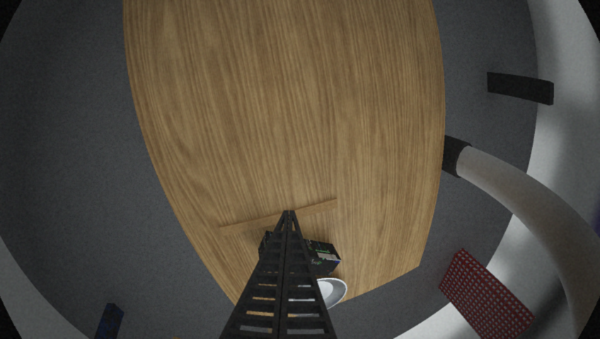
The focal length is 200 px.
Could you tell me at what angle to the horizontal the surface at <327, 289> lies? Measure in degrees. 0°.
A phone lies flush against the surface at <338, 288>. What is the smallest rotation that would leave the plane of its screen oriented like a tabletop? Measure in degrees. 25°.
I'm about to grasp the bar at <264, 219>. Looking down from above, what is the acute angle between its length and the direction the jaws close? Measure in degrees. 9°.
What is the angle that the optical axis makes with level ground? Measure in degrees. 65°.
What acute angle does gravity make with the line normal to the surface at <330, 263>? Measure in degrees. 0°.
